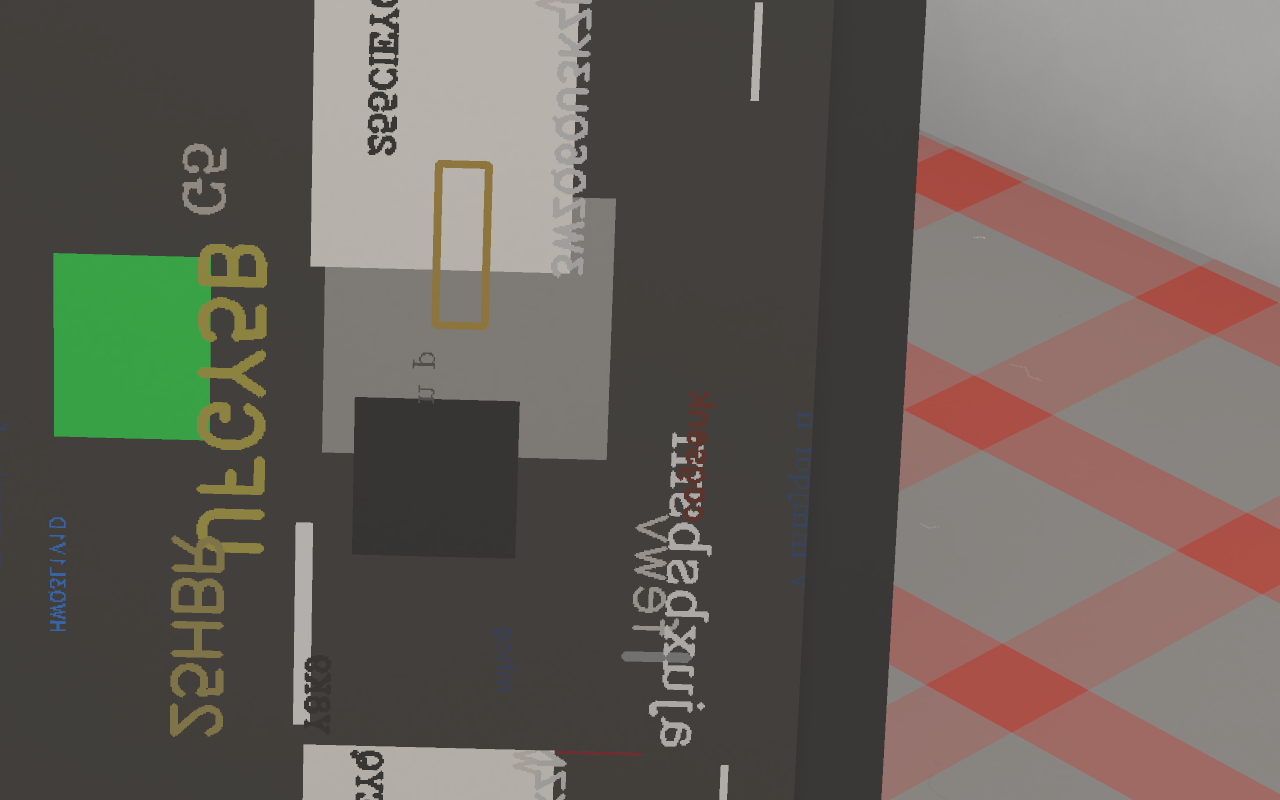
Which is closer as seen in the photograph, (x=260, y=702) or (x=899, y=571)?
(x=260, y=702)

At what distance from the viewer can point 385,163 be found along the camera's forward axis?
1.676 feet

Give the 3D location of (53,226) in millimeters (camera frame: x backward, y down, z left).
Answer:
(-512, -17, 58)

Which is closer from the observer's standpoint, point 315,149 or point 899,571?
point 315,149

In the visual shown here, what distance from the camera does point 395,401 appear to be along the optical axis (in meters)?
0.52

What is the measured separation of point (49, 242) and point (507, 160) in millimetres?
46

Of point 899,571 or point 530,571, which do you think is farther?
point 899,571

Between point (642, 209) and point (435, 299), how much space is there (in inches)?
0.88

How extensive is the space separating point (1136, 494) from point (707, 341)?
22.2cm

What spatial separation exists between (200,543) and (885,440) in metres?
0.07

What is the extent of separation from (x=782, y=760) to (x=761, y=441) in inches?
1.38

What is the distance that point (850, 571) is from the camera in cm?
52.7

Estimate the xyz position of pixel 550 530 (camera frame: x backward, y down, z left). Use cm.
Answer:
(-52.4, 1.3, 0.9)

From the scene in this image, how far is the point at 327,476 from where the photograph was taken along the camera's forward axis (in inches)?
20.55

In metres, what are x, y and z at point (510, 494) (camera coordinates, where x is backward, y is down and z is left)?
(-0.523, 0.009, 0.013)

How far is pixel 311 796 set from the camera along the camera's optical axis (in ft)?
1.75

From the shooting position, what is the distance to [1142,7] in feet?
2.57

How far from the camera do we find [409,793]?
1.753 ft

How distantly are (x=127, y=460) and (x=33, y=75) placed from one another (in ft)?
0.13

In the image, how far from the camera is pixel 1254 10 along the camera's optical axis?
76.9 centimetres

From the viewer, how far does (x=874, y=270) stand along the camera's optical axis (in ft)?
1.69
